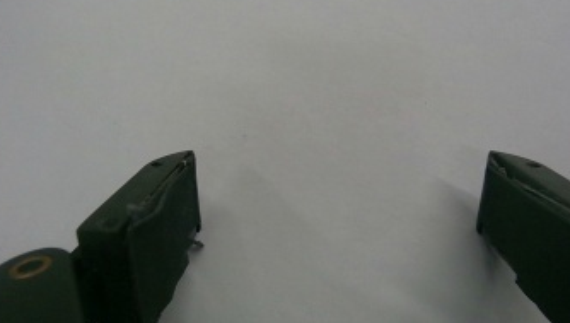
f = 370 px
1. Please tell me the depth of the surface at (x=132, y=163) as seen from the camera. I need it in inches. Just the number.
5.6
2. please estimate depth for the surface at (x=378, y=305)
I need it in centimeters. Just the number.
11.8
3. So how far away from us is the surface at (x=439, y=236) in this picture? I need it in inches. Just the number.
4.9
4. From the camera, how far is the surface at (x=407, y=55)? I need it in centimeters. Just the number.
15.5
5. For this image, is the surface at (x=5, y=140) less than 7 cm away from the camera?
No
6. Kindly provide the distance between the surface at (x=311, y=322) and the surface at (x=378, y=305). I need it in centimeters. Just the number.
2.2
